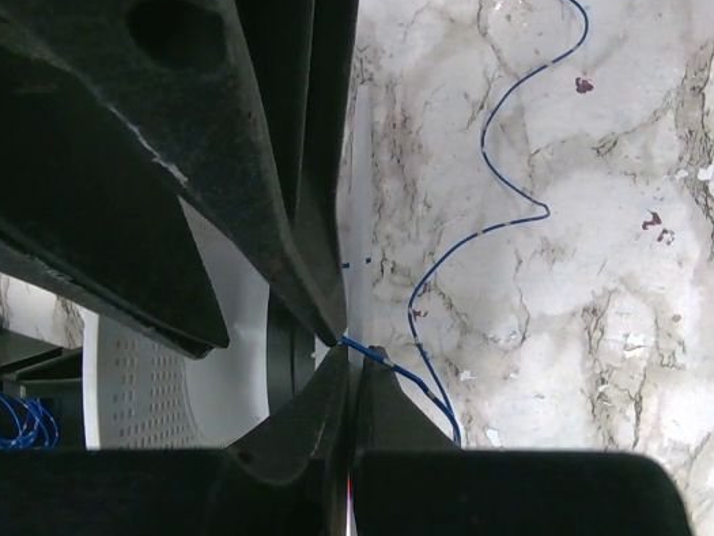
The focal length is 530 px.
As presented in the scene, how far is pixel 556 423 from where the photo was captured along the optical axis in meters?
0.301

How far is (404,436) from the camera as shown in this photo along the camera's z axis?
83mm

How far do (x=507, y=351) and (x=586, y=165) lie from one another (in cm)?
11.2

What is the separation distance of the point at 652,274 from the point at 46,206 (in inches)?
11.10

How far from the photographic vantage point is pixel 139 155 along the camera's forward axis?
0.371 feet

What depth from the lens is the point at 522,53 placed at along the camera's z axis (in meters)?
0.281

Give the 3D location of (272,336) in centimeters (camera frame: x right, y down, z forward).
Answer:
(-2.9, 2.4, 18.5)

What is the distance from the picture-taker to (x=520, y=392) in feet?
1.002

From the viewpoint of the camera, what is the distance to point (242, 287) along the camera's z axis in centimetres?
19.1

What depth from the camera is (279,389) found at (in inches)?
7.33

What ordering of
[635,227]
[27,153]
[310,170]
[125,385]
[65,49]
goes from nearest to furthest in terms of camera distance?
[65,49], [27,153], [310,170], [125,385], [635,227]

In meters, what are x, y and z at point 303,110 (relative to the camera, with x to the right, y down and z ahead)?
(-0.009, -0.026, 0.089)

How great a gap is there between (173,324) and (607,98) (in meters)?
0.253

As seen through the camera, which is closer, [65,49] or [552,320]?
[65,49]

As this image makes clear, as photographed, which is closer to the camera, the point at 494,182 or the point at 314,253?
the point at 314,253

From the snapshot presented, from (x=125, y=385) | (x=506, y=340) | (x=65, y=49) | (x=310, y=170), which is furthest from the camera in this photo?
(x=506, y=340)

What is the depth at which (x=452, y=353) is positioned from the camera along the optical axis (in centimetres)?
31.4

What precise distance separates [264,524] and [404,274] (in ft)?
0.894

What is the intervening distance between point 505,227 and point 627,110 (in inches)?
3.37

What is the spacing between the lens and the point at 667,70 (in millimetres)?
263

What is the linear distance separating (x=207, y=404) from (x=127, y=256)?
0.100m

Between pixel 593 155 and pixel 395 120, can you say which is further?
pixel 395 120

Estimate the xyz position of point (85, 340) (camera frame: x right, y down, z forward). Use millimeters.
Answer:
(-66, 18, 131)
